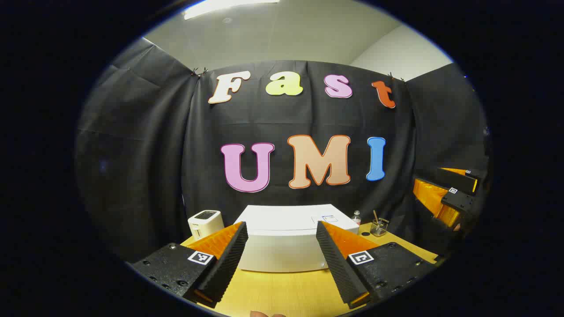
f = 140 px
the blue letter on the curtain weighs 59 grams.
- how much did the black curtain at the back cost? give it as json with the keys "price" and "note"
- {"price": null, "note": "can't tell the price from a photo"}
- How much is the distance from the spot at (235, 154) to the spot located at (286, 242)? Answer in a sentence.
- Going straight from the spot at (235, 154) to the spot located at (286, 242) covers 22.3 in.
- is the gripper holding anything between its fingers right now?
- no, it's open and holding nothing
- What is the depth separation between the spot located at (286, 242) and the spot at (259, 189), the farther of the two? Answer in a sentence.
- Taking the spot located at (286, 242) as the reference, the spot at (259, 189) is farther away by 15.3 in.
- Along the viewing direction, how far away is the spot at (329, 148)? Answer in a sentence.
- The camera's distance to the spot at (329, 148) comes out to 28.2 in.
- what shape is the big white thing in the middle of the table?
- boxy, like a rectangular block
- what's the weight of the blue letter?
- 59 grams
- How far from the camera would you say the spot at (246, 134) is? Tell me briefly.
- The depth at the spot at (246, 134) is 29.3 in.
